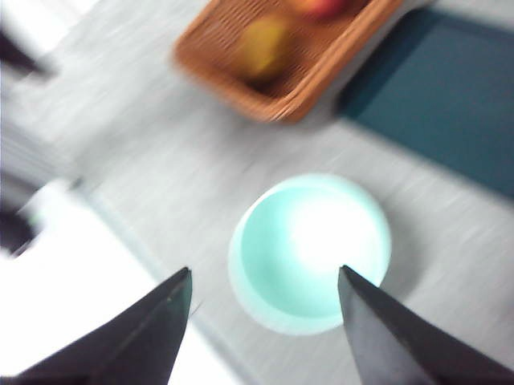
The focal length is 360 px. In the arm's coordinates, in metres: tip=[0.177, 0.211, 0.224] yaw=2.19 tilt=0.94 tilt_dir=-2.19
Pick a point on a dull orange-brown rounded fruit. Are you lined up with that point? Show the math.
Dull orange-brown rounded fruit: at (265, 47)
Where the gripper would land if lowered vertically: (364, 341)
Error right in the image ≈ -0.057 m
Error up in the image ≈ 0.280 m
Image right, in the arm's axes = (cos(yaw), sin(yaw)) = (cos(2.19), sin(2.19)) = (-0.580, 0.814)
Image up, in the arm's axes = (-sin(yaw), cos(yaw)) = (-0.814, -0.580)
Move = error right * image right + error up * image up = -0.057 * (-0.580, 0.814) + 0.280 * (-0.814, -0.580) = (-0.195, -0.209) m
Goal = tip + move = (0.177, 0.211) + (-0.195, -0.209) = (-0.018, 0.002) m
Length of the move = sqrt((-0.195)^2 + (-0.209)^2) = 0.286 m
Lined up (within 0.02 m)? 0.286 >= 0.02, so no
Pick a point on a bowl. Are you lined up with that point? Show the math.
Bowl: at (309, 253)
Where the gripper would land if lowered vertically: (364, 341)
Error right in the image ≈ -0.038 m
Error up in the image ≈ 0.075 m
Image right, in the arm's axes = (cos(yaw), sin(yaw)) = (cos(2.19), sin(2.19)) = (-0.580, 0.814)
Image up, in the arm's axes = (-sin(yaw), cos(yaw)) = (-0.814, -0.580)
Move = error right * image right + error up * image up = -0.038 * (-0.580, 0.814) + 0.075 * (-0.814, -0.580) = (-0.039, -0.074) m
Goal = tip + move = (0.177, 0.211) + (-0.039, -0.074) = (0.138, 0.137) m
Length of the move = sqrt((-0.039)^2 + (-0.074)^2) = 0.084 m
Lined up (within 0.02 m)? 0.084 >= 0.02, so no
